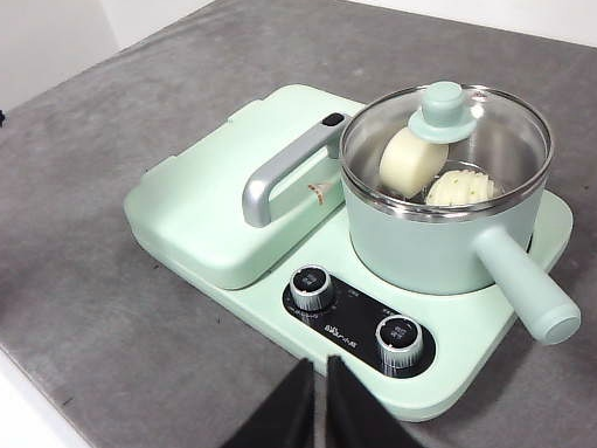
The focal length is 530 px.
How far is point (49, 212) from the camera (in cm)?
64.4
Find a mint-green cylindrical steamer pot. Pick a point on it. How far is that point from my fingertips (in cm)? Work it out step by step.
Where the fingertips would meet: at (321, 375), depth: about 12.3 cm
Mint-green cylindrical steamer pot: at (429, 249), depth: about 37.4 cm
Ahead = object depth - fingertip depth = 37.4 - 12.3 = 25.1 cm
Right of the fingertips: about 7.8 cm
Down from the fingertips: about -2.9 cm
Distance = sqrt(ahead^2 + right^2 + down^2) = sqrt(25.1^2 + 7.8^2 + (-2.9)^2) = 26.4 cm
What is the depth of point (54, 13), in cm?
143.3
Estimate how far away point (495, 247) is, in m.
0.358
